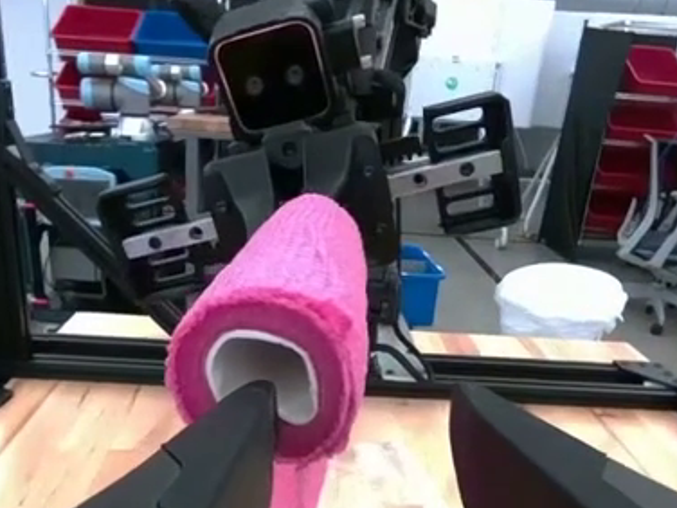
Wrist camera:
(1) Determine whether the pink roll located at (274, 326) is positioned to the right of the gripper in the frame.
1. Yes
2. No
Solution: 2
